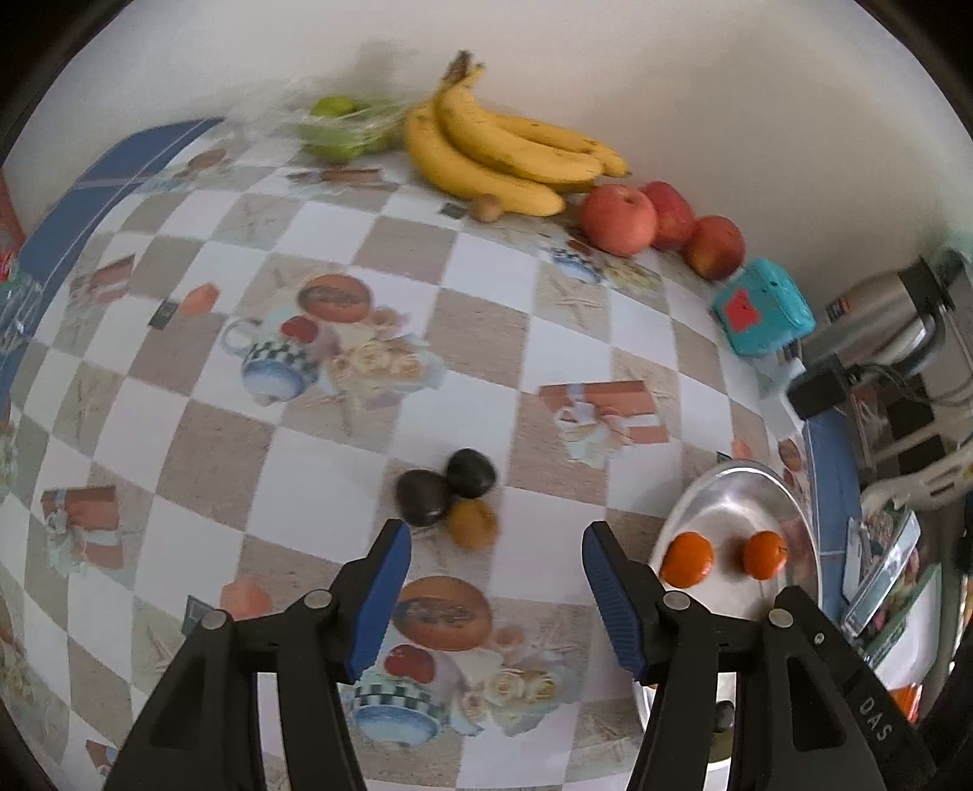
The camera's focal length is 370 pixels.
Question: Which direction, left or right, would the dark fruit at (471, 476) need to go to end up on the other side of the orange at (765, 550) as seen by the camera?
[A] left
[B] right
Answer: B

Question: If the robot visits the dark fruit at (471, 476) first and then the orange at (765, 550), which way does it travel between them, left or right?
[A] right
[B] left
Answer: A

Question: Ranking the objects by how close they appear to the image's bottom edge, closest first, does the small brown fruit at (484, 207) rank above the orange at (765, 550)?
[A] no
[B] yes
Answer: A

